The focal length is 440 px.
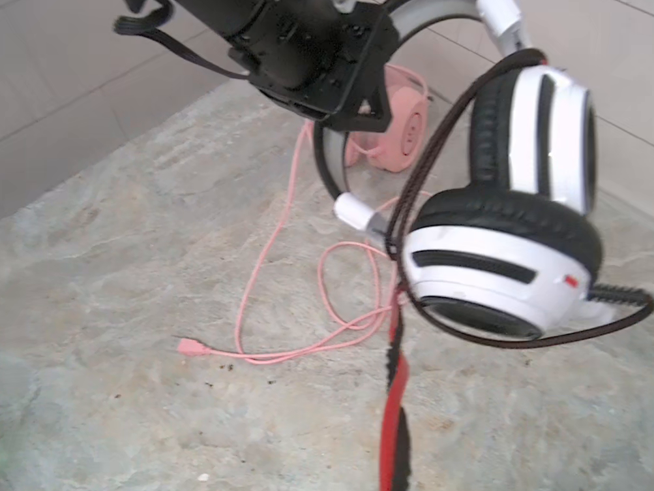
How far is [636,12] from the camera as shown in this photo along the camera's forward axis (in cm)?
49.6

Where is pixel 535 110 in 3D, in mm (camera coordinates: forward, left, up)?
(217, -104, 61)

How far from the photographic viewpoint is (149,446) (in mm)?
425

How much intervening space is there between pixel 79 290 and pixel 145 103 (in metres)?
0.323

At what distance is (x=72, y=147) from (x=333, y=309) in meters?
0.458

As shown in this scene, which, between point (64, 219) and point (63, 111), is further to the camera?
point (63, 111)

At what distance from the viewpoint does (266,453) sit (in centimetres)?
41.6

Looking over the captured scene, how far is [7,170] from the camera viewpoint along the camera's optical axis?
631mm

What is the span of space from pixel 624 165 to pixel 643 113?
7.2 cm

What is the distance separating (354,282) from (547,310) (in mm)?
333

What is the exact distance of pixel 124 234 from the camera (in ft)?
1.877

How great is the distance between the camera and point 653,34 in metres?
0.493

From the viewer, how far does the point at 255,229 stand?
0.572m

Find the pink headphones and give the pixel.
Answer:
(398, 129)

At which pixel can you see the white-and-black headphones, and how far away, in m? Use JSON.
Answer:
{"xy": [520, 219], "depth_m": 0.197}

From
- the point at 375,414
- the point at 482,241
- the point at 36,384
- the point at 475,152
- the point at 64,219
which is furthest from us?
the point at 64,219

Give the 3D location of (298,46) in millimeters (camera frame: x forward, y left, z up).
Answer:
(272, 16, 108)

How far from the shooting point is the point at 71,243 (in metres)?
0.567

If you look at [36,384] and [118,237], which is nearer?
[36,384]
